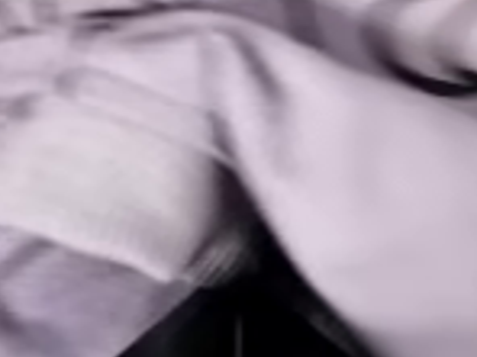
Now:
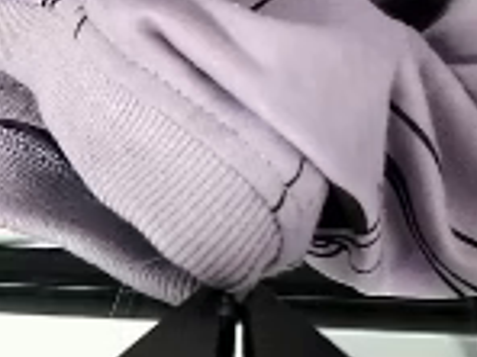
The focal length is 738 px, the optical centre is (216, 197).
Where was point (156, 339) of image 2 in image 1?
on the gripper
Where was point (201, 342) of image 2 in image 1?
on the gripper
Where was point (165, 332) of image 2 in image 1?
on the gripper
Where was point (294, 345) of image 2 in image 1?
on the gripper
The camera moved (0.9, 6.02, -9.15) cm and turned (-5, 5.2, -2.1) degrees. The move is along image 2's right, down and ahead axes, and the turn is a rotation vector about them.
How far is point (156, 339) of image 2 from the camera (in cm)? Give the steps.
Same point in image 1: it moves with the camera, so can't triangulate
Depth by eye ≈ 15.1 cm
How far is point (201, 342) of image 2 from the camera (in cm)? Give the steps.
Same point in image 1: it moves with the camera, so can't triangulate
Depth by eye ≈ 15.0 cm
